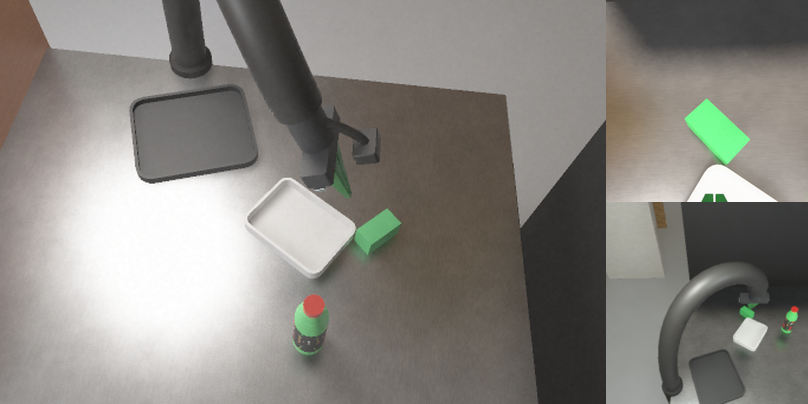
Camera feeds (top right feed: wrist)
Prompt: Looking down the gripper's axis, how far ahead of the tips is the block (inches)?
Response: The block is 3.9 inches ahead.

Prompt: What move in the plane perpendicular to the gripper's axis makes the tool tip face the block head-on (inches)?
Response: That's 0.1 inches to the right and 0.8 inches up.

